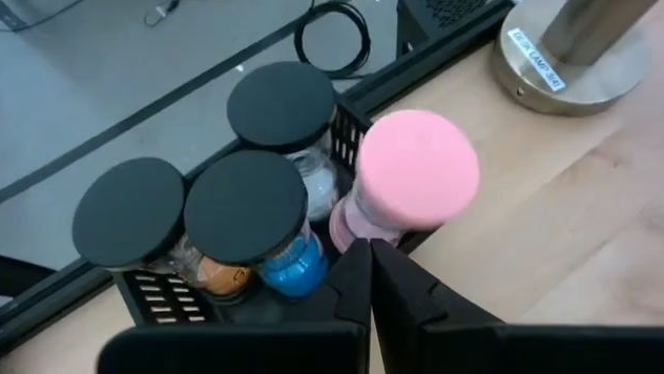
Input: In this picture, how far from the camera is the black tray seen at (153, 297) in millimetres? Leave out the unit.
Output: 168
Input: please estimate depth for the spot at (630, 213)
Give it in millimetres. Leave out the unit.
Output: 201
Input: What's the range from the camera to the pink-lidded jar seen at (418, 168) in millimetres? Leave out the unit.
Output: 116
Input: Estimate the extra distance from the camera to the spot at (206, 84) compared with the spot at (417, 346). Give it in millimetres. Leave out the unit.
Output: 1433
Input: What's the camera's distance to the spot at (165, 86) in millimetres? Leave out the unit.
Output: 1530
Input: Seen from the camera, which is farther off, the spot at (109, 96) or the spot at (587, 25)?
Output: spot at (109, 96)
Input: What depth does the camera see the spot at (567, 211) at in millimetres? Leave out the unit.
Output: 207
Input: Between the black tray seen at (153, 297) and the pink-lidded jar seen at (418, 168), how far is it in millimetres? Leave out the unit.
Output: 143
